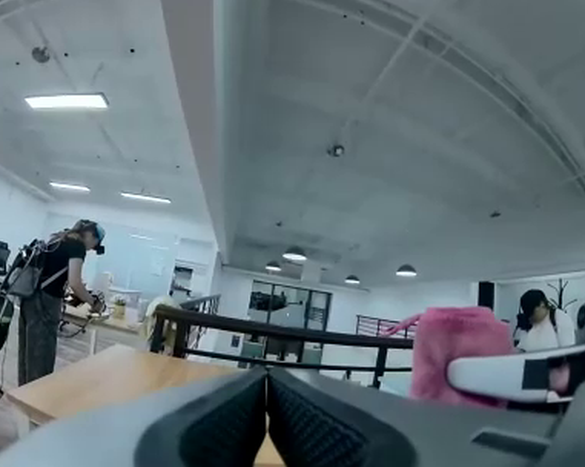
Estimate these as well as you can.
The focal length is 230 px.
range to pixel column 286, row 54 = 2.1 m
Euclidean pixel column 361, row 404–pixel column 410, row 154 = 3.9 m
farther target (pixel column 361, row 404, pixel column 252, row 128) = Pixel column 252, row 128
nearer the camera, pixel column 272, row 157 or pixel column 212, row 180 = Pixel column 212, row 180
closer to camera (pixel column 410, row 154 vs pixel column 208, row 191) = Pixel column 208, row 191
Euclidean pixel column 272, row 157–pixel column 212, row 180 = 1.9 m
